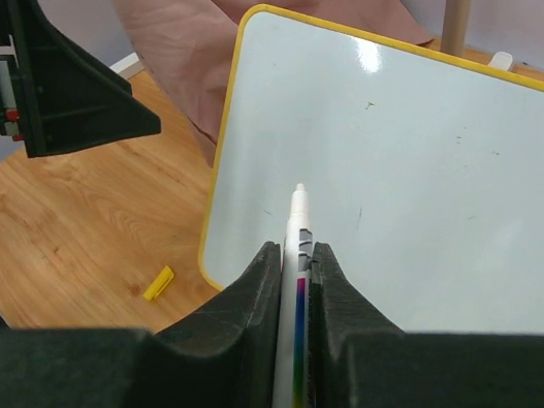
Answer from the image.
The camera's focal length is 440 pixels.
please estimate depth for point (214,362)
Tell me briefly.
Looking through the camera, point (214,362) is about 2.0 in away.
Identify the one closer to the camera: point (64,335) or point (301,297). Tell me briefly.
Checking point (64,335) against point (301,297), the one with less depth is point (64,335).
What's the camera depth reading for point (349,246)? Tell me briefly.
Relative to the camera, point (349,246) sits at a depth of 14.3 in.
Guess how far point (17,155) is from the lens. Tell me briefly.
The distance between the lens and point (17,155) is 27.5 in.
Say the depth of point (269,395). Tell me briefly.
Measured from the camera, point (269,395) is 4.0 in away.
